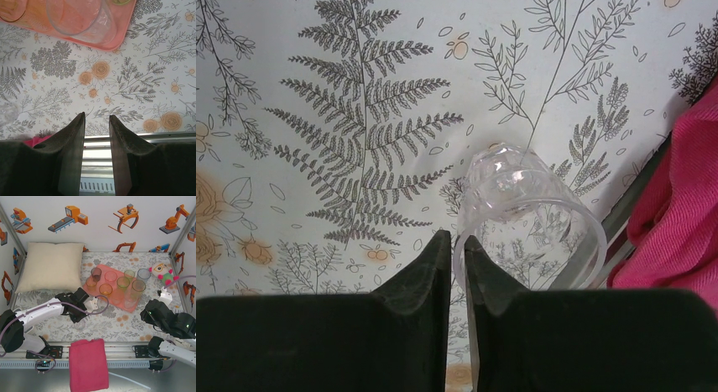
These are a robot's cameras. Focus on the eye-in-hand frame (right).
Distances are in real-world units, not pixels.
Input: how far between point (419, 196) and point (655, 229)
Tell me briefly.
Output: ~5.2 in
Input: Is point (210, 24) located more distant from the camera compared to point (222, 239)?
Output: No
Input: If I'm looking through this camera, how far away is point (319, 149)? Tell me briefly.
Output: Roughly 7.2 in.
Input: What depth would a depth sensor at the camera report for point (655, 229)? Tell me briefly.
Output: Estimated at 6.9 in.
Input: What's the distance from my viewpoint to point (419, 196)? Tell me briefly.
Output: 7.9 in, roughly.
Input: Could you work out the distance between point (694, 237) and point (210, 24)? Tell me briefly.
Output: Around 10.2 in.
